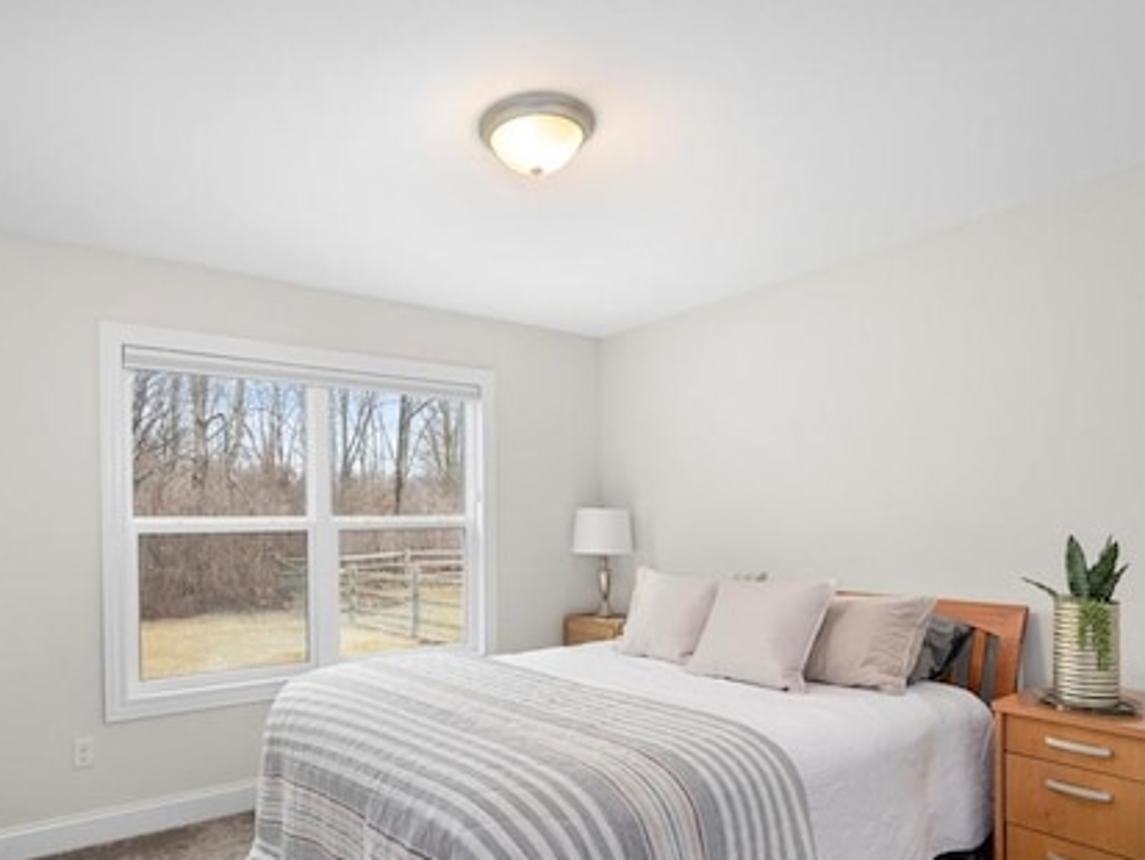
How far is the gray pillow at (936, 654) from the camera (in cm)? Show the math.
Endpoints: (946, 616), (925, 681)
Actual size ~ 24.4 cm
Size in pixels = sqrt((946 - 925)**2 + (681 - 616)**2) = 68 px
Focal length ~ 770 px
Depth = focal length * actual size / size in pixels = 770 * 24.4 / 68 = 276.3 cm
